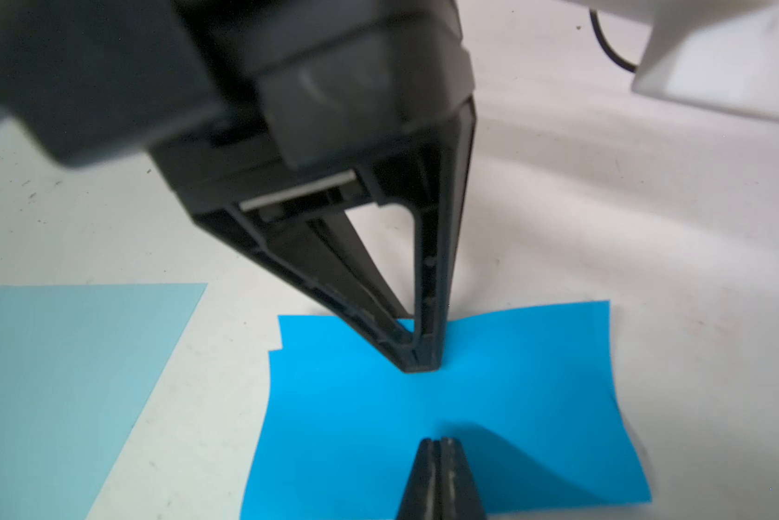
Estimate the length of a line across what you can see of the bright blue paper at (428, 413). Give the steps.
Real span ~ 12.1 cm
Edge pixels: (265, 421), (616, 405)
Span in pixels = sqrt((616 - 265)**2 + (421 - 405)**2) = 351 px
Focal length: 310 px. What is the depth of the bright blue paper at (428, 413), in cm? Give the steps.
Depth = focal length * real span / span in pixels = 310 * 12.1 / 351 = 10.7 cm
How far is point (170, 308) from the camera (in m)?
0.144
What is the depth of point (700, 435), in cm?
9.8
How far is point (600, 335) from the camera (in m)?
0.115
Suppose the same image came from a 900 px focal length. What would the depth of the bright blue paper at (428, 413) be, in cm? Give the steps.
Depth = focal length * real span / span in pixels = 900 * 12.1 / 351 = 31.0 cm
